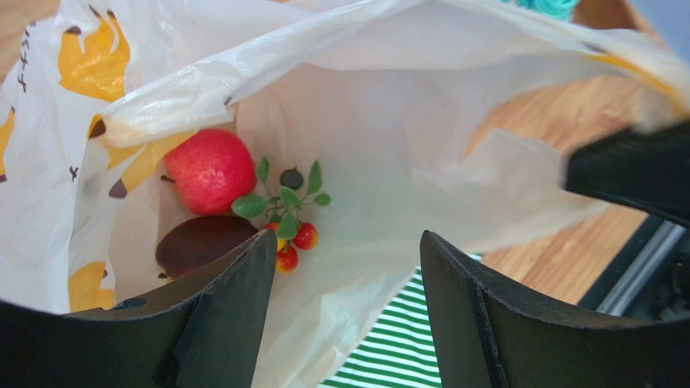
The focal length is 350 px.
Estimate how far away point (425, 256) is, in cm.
14.1
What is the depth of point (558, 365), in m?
0.054
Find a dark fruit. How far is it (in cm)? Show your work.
Location: (205, 237)
Endpoints: (157, 262), (243, 218)
Size in pixels = sqrt((243 - 157)^2 + (262 - 218)^2) = 97 px
Actual size: about 7.4 cm
Depth = focal length * actual size / size in pixels = 350 * 7.4 / 97 = 26.7 cm
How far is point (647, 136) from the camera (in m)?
0.115
